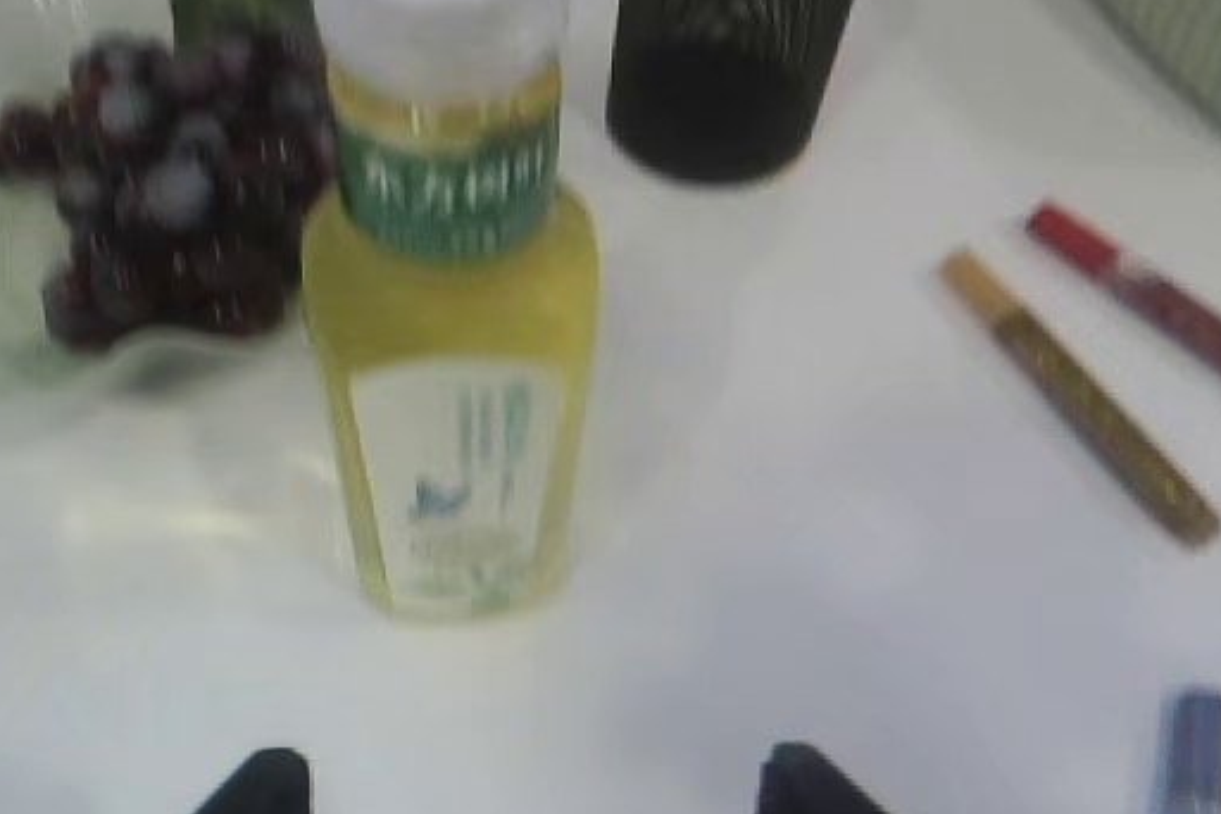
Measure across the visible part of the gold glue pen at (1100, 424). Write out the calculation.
Physical size ≈ 12.3 cm
Endpoints: (946, 259), (1208, 539)
Size in the image = √((1208 - 946)² + (539 - 259)²) = 383 px
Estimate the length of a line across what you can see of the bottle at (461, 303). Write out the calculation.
Physical size ≈ 5.6 cm
Endpoints: (305, 303), (596, 303)
Size in the image = 596 - 305 = 291 px
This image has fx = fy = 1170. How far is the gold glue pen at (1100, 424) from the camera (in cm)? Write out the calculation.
Depth = focal length · physical size / size in the image = 1170 · 12.3 / 383 = 37.6 cm
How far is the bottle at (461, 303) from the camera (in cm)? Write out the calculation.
Depth = focal length · physical size / size in the image = 1170 · 5.6 / 291 = 22.5 cm
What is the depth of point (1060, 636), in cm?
33.5
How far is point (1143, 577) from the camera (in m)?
0.35
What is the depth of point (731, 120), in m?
0.41
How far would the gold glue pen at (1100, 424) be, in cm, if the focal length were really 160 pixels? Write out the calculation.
Depth = focal length · physical size / size in the image = 160 · 12.3 / 383 = 5.1 cm
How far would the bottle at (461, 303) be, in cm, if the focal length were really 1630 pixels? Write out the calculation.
Depth = focal length · physical size / size in the image = 1630 · 5.6 / 291 = 31.4 cm
